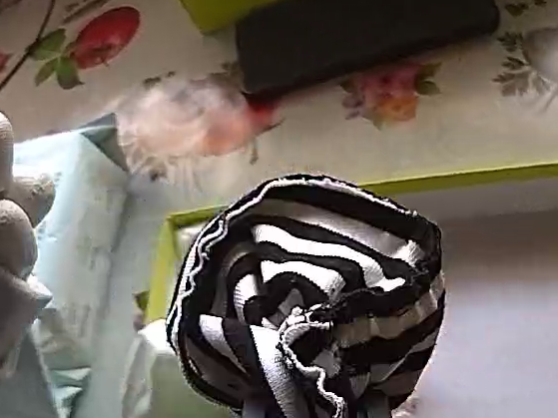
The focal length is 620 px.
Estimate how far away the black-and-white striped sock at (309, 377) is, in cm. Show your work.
Physical span: about 5.1 cm
Endpoints: (165, 319), (391, 410)
Span in the image = sqrt((391 - 165)^2 + (410 - 319)^2) = 244 px
Depth = focal length * physical span / span in the image = 620 * 5.1 / 244 = 13.0 cm
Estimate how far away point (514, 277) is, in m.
0.262
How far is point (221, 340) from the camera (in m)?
0.122
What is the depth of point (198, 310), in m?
0.128
